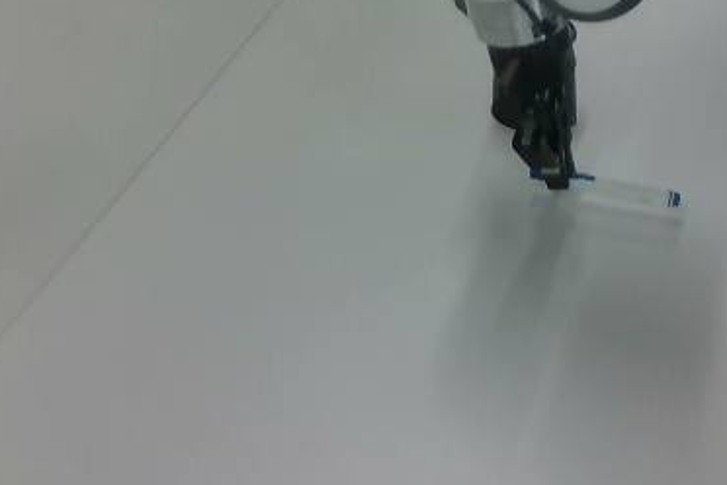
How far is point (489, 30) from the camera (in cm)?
104.0
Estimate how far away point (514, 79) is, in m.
1.07
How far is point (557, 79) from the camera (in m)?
1.06
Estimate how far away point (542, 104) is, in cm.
108.1
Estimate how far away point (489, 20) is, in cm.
103.3
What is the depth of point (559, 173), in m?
1.14
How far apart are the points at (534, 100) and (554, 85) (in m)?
0.02
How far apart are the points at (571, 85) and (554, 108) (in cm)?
7.1
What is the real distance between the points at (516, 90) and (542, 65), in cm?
3.6
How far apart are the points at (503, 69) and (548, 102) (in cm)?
5.8
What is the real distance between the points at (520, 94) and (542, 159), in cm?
6.5
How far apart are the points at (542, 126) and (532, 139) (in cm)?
2.5
